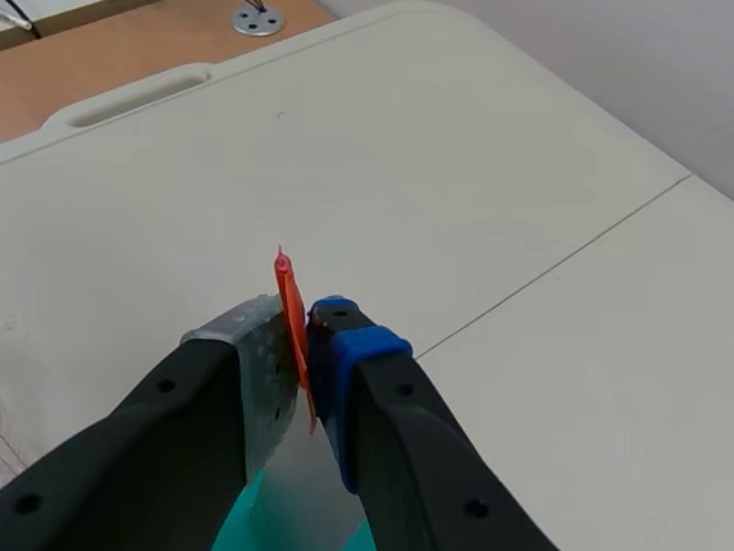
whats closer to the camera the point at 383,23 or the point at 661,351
the point at 661,351

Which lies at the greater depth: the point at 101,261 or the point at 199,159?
the point at 199,159

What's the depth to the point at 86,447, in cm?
approximately 7.2 cm

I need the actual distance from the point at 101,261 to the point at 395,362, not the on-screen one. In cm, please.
approximately 27.5 cm

